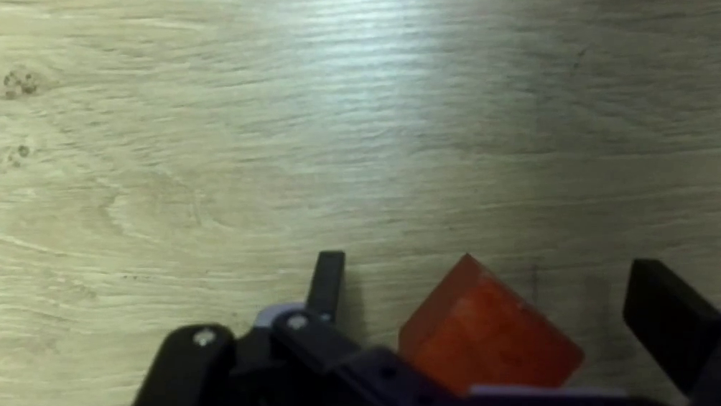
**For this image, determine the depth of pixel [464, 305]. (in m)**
0.149 m.

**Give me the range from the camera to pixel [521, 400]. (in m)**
It's roughly 0.093 m from the lens.

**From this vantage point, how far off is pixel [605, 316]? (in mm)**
Close to 185 mm.

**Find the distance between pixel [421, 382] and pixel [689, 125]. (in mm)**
roughly 152 mm

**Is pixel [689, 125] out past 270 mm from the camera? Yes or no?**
No

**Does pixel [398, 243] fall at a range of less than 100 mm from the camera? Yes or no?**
No

